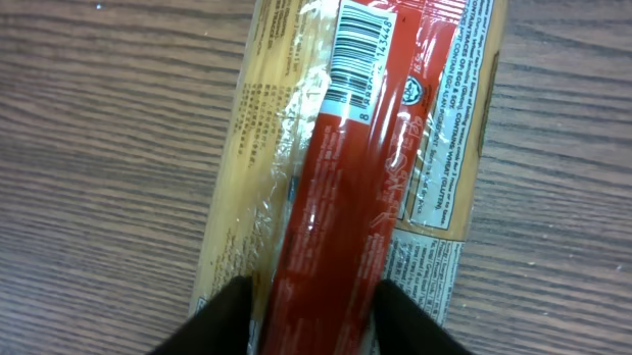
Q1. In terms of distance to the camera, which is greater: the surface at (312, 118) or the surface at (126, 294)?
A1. surface at (126, 294)

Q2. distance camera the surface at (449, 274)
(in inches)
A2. 3.9

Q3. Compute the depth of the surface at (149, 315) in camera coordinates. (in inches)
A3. 5.4

